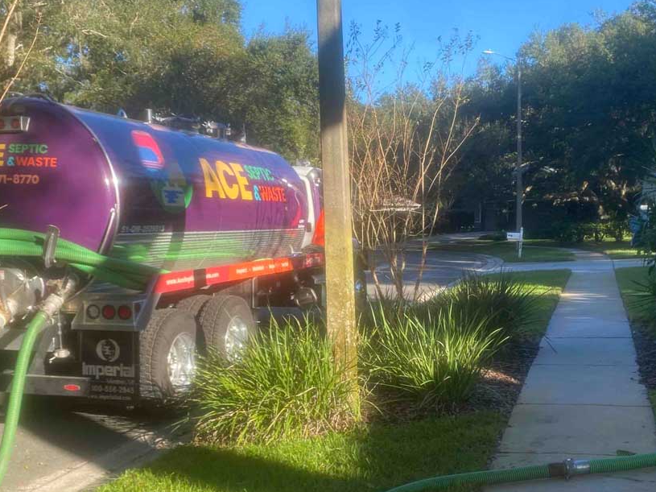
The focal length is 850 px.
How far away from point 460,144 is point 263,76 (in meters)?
16.4

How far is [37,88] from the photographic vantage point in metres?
23.5

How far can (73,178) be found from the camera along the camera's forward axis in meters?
7.74

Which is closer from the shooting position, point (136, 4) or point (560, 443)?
point (560, 443)

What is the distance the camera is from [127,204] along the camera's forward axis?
7923 mm

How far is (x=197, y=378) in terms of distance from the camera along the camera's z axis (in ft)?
24.2

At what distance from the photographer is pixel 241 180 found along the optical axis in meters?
10.3

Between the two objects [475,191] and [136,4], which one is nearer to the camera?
[136,4]

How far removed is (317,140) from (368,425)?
17088mm

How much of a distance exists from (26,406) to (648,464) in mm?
6075

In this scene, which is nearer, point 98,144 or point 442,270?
point 98,144

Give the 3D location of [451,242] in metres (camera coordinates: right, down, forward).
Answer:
(5.75, -0.15, 39.25)

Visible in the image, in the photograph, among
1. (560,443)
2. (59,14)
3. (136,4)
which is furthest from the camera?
(136,4)

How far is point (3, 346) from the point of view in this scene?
753 centimetres

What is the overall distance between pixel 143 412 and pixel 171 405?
109cm

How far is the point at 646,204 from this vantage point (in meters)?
10.2

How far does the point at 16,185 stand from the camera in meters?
7.88

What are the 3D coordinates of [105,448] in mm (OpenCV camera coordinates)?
(-1887, 1721, 7355)

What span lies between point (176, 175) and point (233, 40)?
20.0 metres

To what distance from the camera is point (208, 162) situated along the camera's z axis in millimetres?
9691

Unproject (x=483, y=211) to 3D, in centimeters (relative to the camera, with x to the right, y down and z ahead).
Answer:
(1005, -225, 5473)

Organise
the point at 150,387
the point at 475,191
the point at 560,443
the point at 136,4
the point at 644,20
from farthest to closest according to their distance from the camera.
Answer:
the point at 475,191
the point at 644,20
the point at 136,4
the point at 150,387
the point at 560,443

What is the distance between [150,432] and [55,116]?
2942mm
